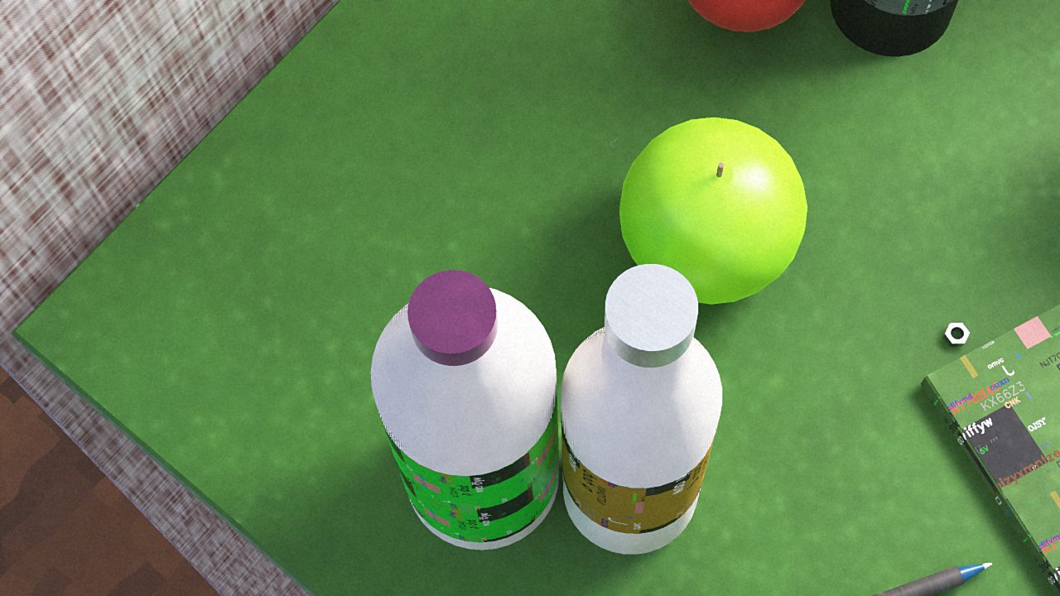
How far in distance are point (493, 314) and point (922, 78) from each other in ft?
1.146

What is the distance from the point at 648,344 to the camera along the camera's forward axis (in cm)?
56.5

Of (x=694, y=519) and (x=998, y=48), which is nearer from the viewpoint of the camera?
(x=694, y=519)

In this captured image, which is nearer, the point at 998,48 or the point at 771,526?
the point at 771,526

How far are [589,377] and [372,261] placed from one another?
224mm

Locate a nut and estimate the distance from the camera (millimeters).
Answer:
[959, 329], 805 millimeters

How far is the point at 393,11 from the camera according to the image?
0.874 meters

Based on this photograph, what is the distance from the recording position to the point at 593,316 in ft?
2.673

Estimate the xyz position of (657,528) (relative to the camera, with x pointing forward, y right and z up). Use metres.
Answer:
(0.735, 0.053, -0.096)

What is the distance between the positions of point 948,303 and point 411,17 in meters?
0.294

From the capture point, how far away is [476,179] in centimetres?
84.1

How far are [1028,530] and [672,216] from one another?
0.206m

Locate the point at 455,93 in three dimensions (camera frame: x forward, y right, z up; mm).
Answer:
(857, -36, 99)

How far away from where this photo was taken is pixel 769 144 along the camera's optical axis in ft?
2.531

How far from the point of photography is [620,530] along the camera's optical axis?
0.734 meters

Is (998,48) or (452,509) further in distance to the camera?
(998,48)

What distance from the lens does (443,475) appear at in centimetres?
66.3

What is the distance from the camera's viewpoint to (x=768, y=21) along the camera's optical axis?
834 millimetres
